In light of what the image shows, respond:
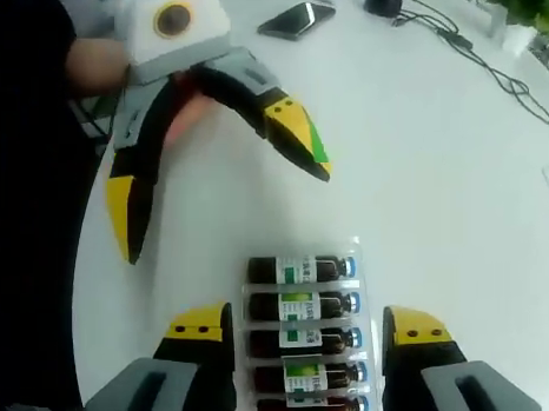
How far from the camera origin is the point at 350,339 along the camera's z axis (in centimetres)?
13.2

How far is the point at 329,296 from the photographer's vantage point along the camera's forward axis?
0.144 metres

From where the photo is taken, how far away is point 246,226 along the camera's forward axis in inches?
7.37

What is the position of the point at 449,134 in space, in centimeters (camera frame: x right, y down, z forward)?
(19.5, -7.9, 22.1)

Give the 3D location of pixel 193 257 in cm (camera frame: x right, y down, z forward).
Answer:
(-6.1, 3.9, 17.8)

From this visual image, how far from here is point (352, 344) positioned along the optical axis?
131 millimetres

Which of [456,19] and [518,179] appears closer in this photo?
[518,179]

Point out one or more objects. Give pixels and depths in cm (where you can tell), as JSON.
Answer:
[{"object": "clear plastic tray", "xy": [358, 252]}, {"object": "phone", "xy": [295, 18], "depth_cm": 33.5}, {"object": "white table", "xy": [456, 170], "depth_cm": 20.0}]

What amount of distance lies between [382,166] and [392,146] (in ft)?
0.097

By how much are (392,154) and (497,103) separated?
0.889ft

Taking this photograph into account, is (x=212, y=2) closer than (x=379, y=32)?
Yes

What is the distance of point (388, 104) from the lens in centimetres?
24.3

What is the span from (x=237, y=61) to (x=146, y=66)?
6.6 cm

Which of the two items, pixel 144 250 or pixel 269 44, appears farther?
pixel 269 44

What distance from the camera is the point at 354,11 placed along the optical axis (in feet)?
1.247

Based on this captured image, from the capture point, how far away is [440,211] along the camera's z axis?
7.19 inches

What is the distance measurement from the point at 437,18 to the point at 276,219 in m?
0.692

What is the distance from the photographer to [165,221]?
19.2 centimetres
